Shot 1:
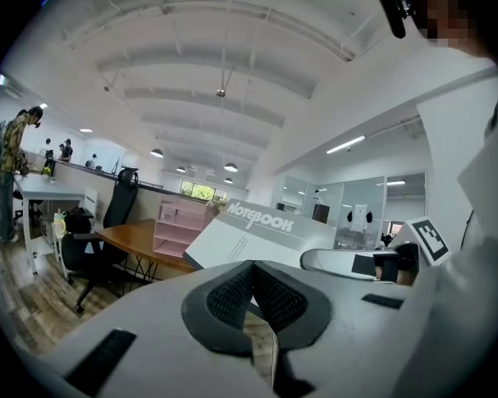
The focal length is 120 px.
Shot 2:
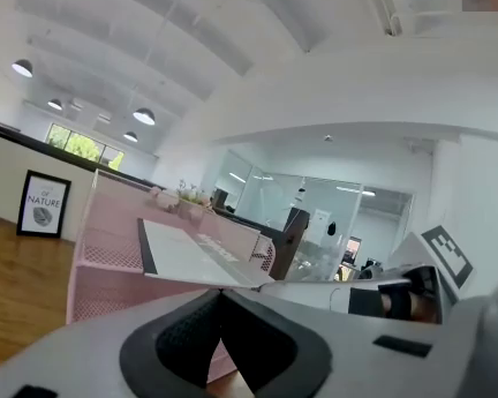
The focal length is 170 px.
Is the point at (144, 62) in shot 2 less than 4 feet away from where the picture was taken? No
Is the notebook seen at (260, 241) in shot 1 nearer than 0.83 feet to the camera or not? Yes
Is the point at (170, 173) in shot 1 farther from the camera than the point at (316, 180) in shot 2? Yes
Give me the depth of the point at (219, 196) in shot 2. Approximately 8.4 feet
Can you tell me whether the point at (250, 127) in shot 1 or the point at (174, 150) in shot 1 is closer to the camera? The point at (250, 127) in shot 1
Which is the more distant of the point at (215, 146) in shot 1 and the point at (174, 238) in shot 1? The point at (215, 146) in shot 1
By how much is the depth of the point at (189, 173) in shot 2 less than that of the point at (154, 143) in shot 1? 3.1 feet
